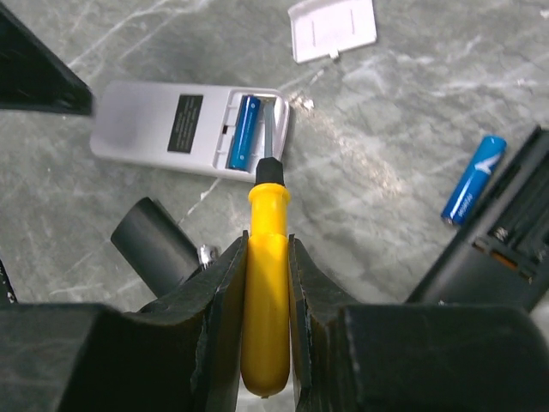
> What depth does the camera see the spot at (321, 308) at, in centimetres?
About 8 centimetres.
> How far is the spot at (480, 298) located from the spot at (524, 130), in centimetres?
About 8 centimetres.
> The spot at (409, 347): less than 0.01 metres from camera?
No.
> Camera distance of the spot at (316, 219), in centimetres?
About 18 centimetres.
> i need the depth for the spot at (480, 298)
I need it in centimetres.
About 14 centimetres.
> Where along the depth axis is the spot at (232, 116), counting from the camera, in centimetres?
About 20 centimetres.
